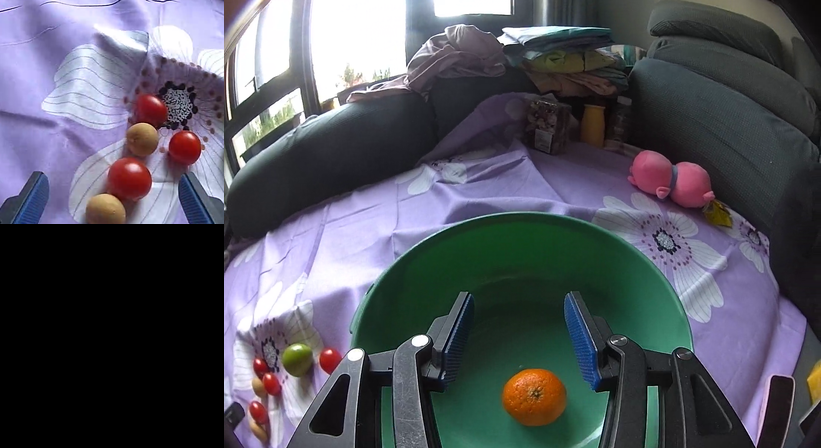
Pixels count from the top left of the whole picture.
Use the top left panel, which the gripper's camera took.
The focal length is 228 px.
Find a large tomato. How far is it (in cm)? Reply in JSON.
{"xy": [130, 178], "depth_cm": 14.8}
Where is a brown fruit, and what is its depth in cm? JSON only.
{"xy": [105, 212], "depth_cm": 13.5}
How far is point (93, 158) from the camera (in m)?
0.16
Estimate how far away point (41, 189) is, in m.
0.11
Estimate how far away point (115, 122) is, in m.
0.19
